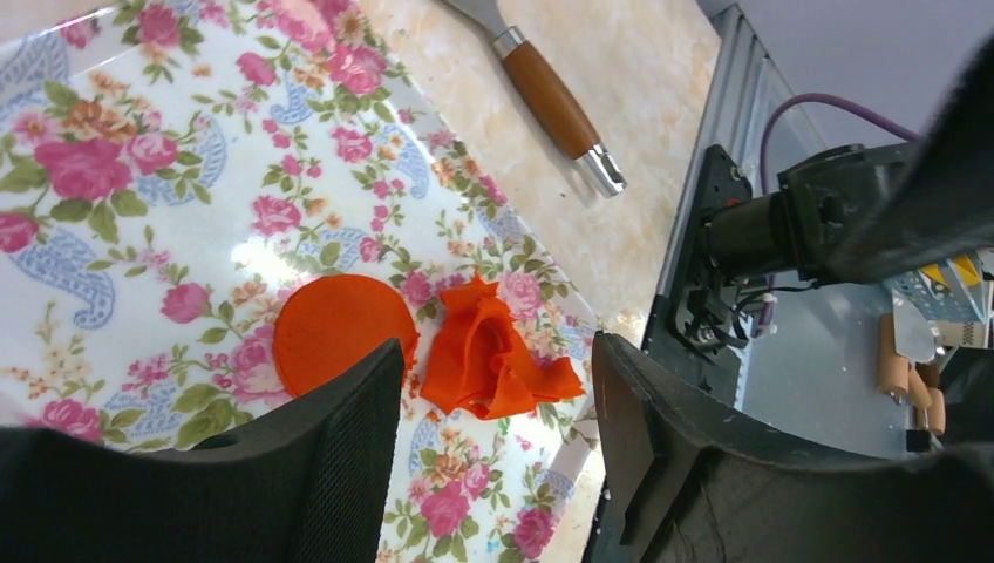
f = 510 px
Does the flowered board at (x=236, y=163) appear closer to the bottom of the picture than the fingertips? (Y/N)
N
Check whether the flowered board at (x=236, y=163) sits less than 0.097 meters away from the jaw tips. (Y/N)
N
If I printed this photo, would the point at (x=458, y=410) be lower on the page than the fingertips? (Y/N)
Y
